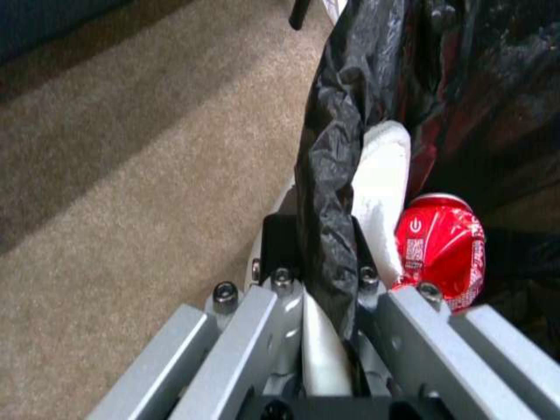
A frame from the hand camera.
Could you estimate how far pixel (513, 275) is from the camera (cm)? Digits only.
Answer: 20.8
The crushed red can at (444, 251) vs pixel (110, 317): is the first one farther from the camera? Answer yes or no.
Answer: No.
At what distance from the camera does pixel (317, 26) appear (cm)? Digits only.
Answer: 54.4
What's the distance to pixel (140, 283) from the camera position (cm)? Digits only.
Answer: 32.7
